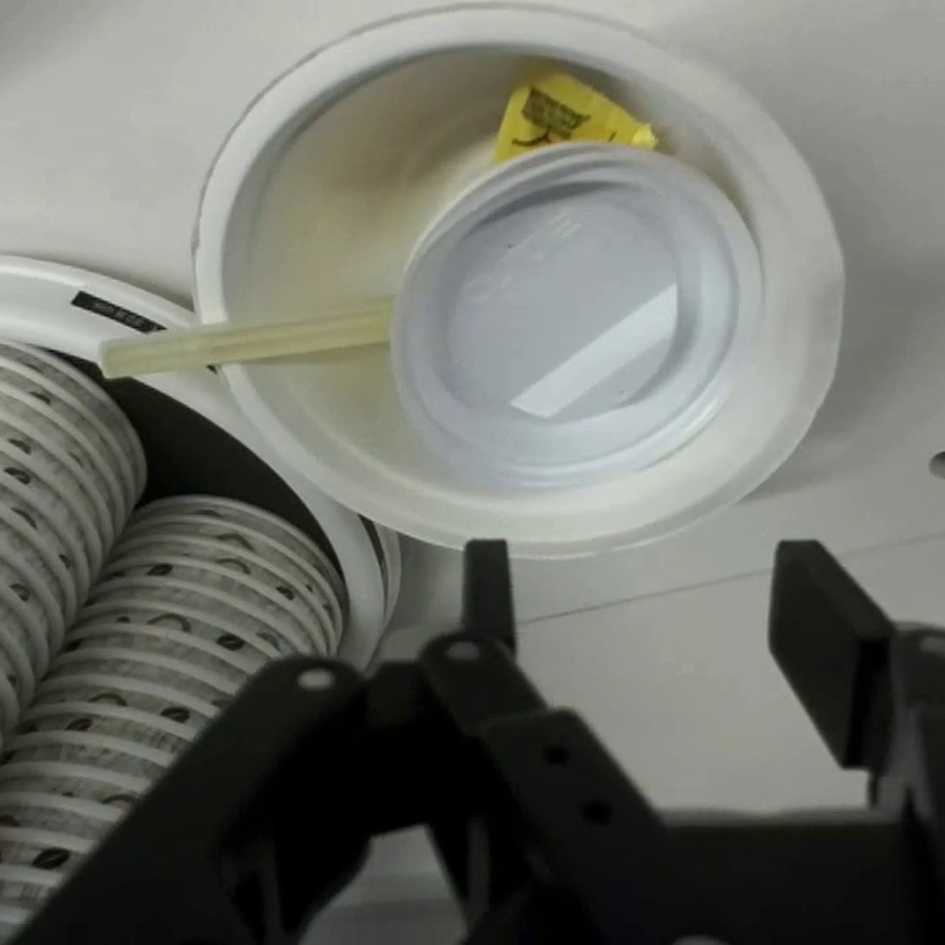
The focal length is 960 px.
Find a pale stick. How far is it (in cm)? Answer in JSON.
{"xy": [243, 341], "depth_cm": 24.2}
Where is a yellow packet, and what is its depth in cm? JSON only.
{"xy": [561, 117], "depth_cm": 23.2}
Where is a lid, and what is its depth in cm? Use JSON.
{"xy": [578, 316], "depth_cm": 27.2}
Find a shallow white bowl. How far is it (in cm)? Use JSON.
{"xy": [320, 197], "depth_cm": 24.9}
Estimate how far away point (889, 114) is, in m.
0.23
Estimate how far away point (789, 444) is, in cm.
23.7
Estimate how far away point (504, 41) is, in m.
0.18
